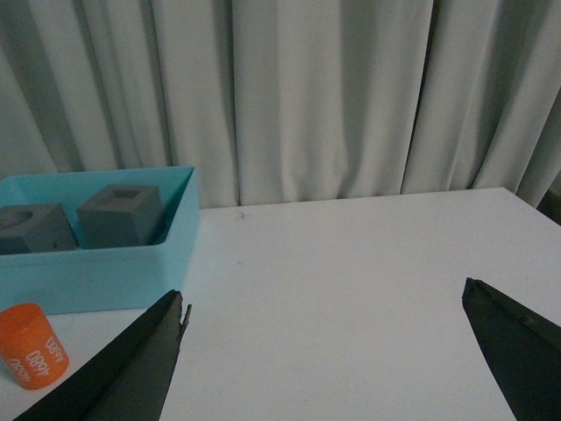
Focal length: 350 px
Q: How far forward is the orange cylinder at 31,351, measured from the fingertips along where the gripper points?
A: Along where the gripper points, the separation between its tips and the orange cylinder at 31,351 is 6.0 in.
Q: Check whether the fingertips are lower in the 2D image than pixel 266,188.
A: Yes.
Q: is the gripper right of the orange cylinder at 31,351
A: yes
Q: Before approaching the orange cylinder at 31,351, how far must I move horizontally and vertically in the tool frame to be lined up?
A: Aligning the claw with the orange cylinder at 31,351 in the end effector's frame takes 10.1 in left and 8.6 in down.
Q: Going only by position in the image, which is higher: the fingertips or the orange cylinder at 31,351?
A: The fingertips are higher in the image.
